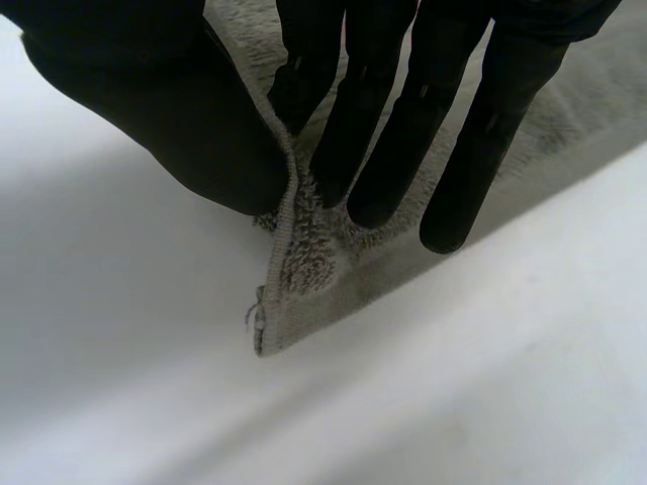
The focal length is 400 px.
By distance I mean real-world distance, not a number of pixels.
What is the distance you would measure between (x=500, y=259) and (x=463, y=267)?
0.023 meters

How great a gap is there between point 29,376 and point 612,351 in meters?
0.277

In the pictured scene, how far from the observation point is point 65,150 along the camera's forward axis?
156 mm

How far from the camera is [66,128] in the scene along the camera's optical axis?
6.17 inches

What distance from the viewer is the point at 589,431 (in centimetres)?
20.8

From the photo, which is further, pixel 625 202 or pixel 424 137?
pixel 625 202

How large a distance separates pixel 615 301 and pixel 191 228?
0.228 metres

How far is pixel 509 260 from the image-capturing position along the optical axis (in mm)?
204

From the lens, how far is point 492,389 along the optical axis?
0.197m

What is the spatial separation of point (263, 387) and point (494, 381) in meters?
0.115

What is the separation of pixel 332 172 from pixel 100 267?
3.87 inches

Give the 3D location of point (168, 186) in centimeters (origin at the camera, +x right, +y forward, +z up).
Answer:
(-6.2, 16.4, 2.2)

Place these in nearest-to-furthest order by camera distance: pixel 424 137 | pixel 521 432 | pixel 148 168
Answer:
pixel 424 137 → pixel 148 168 → pixel 521 432

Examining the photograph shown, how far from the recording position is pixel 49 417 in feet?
0.485

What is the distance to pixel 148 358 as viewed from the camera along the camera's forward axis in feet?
0.515

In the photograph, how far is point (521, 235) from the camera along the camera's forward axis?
0.207 metres

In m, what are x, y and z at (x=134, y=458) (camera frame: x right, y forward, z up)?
(-0.072, 0.154, -0.085)

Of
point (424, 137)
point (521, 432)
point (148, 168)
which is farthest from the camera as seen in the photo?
point (521, 432)

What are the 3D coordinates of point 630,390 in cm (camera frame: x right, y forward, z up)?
(17.0, 21.6, -8.3)

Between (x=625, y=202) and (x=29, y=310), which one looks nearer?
(x=29, y=310)

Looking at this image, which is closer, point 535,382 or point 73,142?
point 73,142

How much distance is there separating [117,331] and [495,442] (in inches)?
7.16

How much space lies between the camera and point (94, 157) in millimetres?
158
